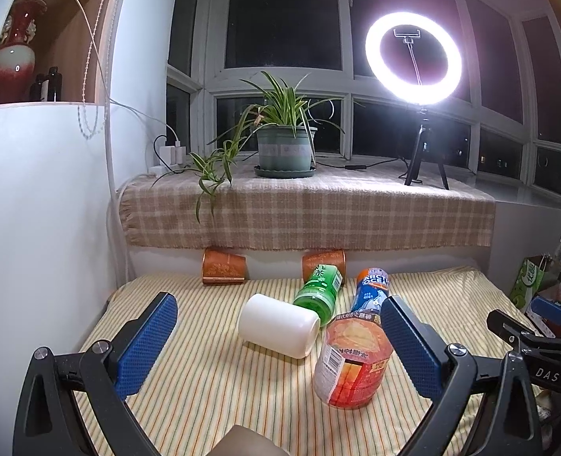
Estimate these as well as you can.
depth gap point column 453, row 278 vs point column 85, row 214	9.5 cm
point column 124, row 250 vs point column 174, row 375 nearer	Point column 174, row 375
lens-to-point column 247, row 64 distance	99.3 cm
